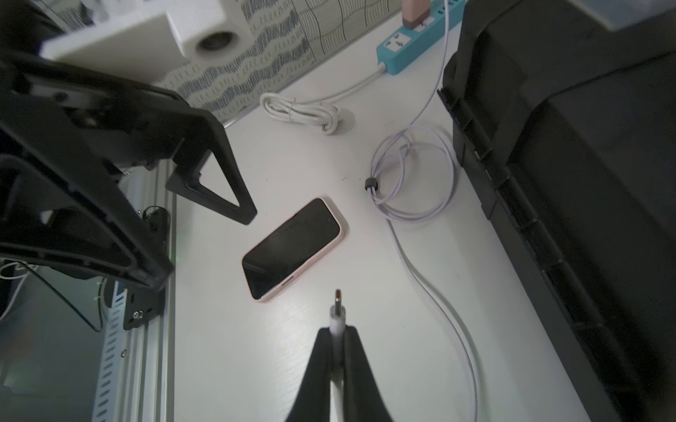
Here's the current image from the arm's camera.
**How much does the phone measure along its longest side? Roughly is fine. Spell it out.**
One hundred fifty-five millimetres.

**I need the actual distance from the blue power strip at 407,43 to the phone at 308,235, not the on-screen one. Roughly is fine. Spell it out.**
Three hundred forty-six millimetres.

